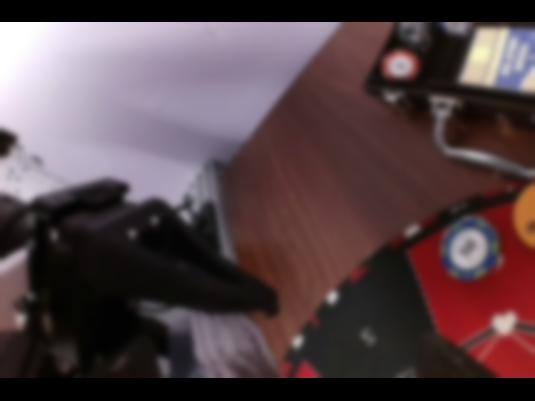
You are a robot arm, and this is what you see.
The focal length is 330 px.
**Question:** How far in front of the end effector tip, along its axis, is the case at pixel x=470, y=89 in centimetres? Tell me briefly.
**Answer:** 15.9 centimetres along the approach axis.

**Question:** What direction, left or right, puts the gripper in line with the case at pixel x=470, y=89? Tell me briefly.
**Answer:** Right for the case at pixel x=470, y=89.

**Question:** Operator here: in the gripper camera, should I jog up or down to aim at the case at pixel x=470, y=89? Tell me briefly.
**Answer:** Up, as the camera sees it.

